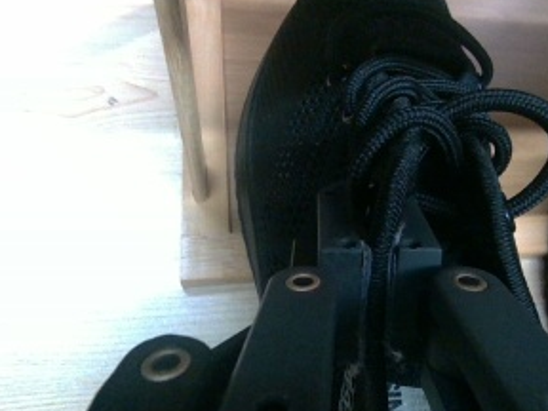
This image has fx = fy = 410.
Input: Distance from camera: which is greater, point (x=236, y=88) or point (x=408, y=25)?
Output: point (x=236, y=88)
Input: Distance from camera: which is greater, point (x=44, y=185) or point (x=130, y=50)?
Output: point (x=130, y=50)
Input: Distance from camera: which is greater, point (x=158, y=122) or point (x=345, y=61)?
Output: point (x=158, y=122)
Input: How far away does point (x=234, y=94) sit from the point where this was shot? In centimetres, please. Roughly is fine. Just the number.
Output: 22
